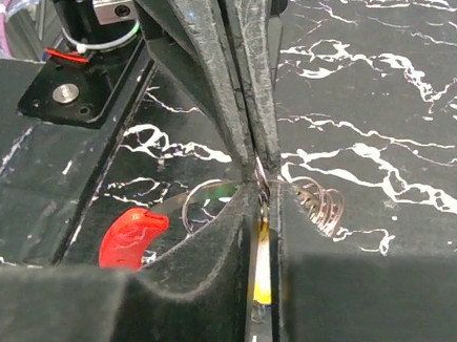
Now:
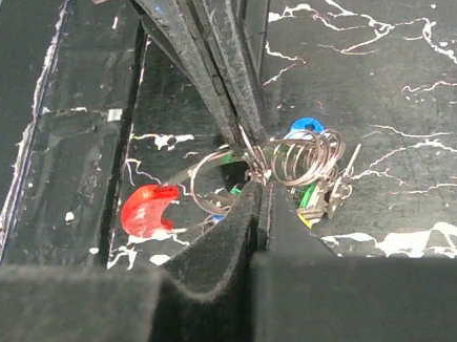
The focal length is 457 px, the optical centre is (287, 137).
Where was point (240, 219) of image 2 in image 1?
on the gripper
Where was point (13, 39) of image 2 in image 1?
out of view
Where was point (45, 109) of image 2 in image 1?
out of view
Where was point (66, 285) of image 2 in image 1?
on the gripper
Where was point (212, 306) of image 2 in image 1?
on the gripper
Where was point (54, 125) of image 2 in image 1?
out of view
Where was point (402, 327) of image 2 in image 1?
on the gripper
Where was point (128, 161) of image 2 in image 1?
hidden
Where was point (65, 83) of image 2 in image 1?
out of view
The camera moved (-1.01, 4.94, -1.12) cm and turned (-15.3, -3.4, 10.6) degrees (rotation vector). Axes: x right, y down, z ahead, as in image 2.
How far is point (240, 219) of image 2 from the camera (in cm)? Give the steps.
In image 1: it moves with the camera, so can't triangulate
Depth by eye ~ 10.7 cm
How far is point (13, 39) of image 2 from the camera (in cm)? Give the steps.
In image 1: out of view, so can't triangulate
Depth by eye ~ 35.0 cm
